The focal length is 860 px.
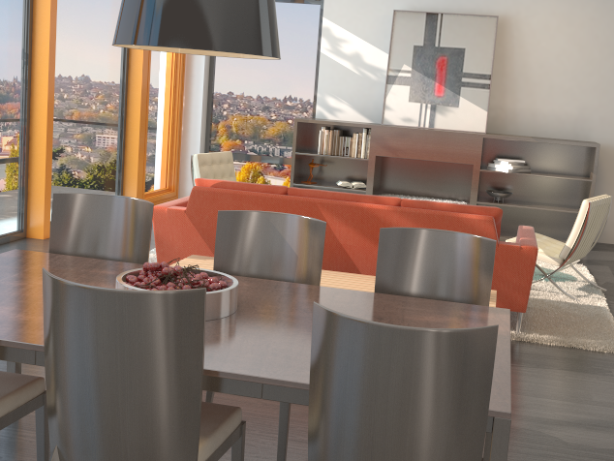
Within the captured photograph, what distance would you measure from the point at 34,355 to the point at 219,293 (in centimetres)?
64

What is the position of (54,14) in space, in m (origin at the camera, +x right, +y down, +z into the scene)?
(-2.19, -1.88, 7.48)

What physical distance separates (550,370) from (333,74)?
240 inches

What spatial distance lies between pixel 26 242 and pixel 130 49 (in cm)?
280

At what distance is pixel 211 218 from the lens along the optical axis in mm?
5819

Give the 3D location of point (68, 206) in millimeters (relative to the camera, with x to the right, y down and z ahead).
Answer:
(-1066, -107, 3875)

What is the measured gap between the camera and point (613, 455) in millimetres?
3808

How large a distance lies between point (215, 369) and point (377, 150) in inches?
292

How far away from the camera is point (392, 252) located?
3565mm

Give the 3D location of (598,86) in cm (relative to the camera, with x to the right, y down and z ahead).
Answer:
(332, -164, 967)

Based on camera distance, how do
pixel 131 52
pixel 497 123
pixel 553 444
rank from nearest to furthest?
1. pixel 553 444
2. pixel 131 52
3. pixel 497 123

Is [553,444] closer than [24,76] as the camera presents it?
Yes

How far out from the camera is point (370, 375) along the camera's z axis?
6.90 feet

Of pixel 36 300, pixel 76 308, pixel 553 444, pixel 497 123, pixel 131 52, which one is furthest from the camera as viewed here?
pixel 497 123

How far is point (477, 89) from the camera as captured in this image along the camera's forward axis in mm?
9699

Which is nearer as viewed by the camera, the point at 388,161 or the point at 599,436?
the point at 599,436

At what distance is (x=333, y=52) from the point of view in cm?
1030

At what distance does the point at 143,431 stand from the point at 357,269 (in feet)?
11.4

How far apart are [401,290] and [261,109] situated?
737 centimetres

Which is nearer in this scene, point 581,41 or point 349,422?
point 349,422

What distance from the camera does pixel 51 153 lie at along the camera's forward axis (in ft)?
25.3

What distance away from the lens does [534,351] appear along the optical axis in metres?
5.34

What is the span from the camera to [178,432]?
2.36 metres
